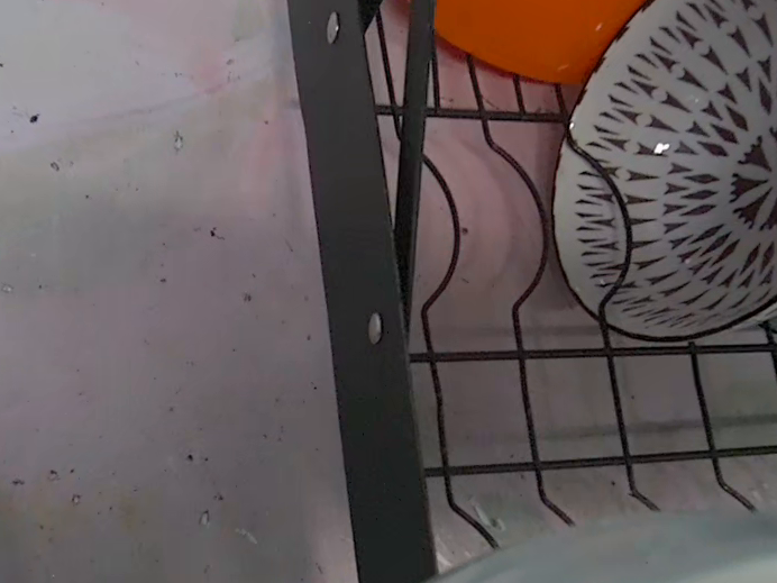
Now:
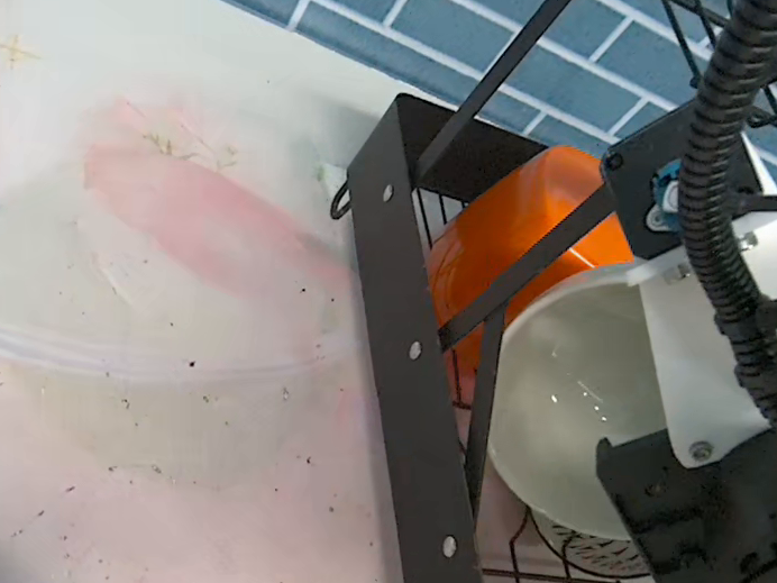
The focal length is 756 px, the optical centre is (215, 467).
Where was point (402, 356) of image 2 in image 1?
[320, 44]
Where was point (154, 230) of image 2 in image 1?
out of view
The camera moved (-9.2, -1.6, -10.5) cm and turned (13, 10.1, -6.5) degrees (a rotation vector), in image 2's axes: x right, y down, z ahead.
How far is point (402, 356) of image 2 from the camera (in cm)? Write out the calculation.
Match in image 1: (320, 44)
Lens distortion: small, but non-square pixels can throw off triangulation
Depth by eye ≈ 37.4 cm
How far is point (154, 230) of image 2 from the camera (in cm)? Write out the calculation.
Match in image 1: out of view, so can't triangulate
Depth by eye ≈ 40.8 cm
